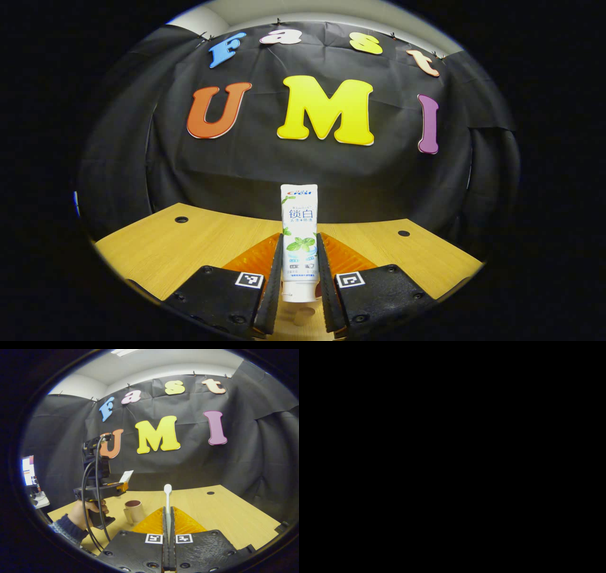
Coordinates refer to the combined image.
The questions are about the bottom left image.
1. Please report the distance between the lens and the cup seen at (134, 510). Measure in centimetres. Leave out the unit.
34.1
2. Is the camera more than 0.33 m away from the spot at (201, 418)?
yes
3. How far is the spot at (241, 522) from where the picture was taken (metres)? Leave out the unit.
0.173
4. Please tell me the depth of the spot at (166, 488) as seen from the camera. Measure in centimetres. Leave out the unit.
16.4
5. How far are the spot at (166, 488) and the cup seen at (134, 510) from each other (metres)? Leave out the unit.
0.259
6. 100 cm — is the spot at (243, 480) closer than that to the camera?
yes
